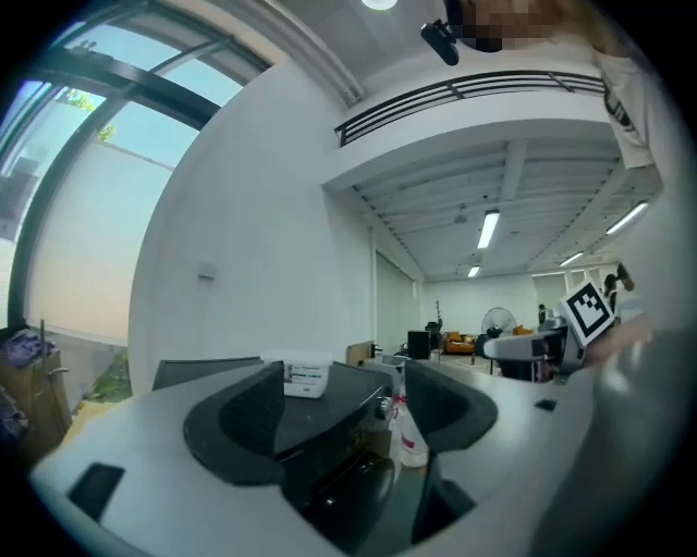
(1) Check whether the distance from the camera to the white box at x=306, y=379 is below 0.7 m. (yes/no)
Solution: Yes.
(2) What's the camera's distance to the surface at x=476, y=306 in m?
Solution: 4.08 m.
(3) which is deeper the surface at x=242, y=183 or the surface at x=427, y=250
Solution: The surface at x=427, y=250.
